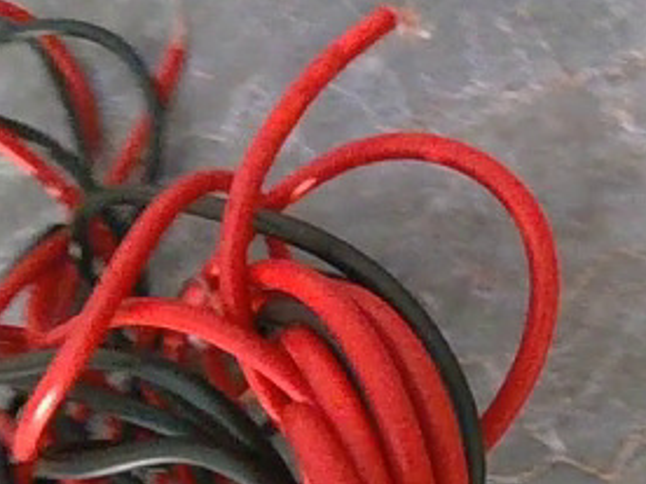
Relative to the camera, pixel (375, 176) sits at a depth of 15.8 cm.
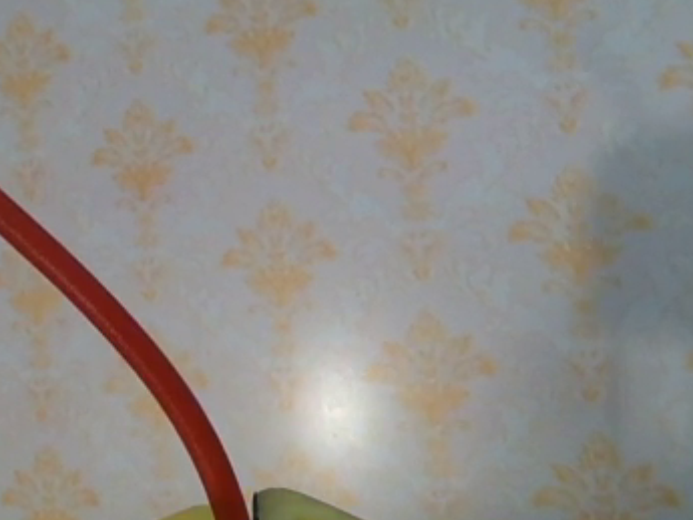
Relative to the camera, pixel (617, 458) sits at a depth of 37.5 cm.
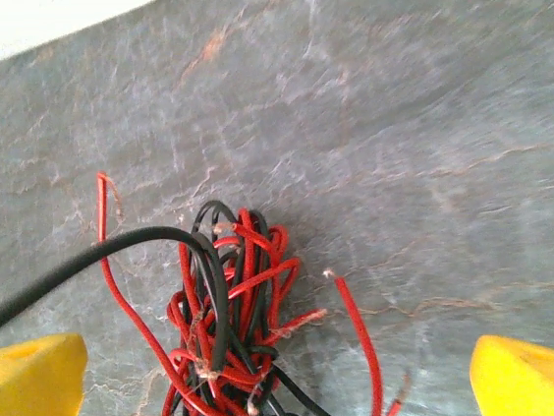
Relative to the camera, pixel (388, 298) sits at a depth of 16.7 cm.
